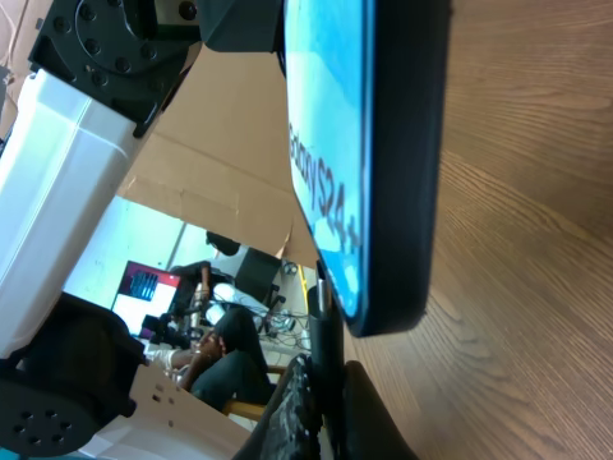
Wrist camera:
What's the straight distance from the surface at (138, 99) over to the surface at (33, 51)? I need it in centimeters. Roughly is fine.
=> 5 cm
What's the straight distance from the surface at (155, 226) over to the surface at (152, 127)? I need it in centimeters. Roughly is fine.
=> 391 cm
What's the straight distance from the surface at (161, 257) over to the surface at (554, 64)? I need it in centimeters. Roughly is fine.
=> 388 cm
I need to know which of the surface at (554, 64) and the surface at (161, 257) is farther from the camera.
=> The surface at (161, 257)
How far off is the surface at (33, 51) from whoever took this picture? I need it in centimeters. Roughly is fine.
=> 20 cm
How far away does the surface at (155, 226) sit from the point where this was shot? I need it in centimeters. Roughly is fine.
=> 392 cm
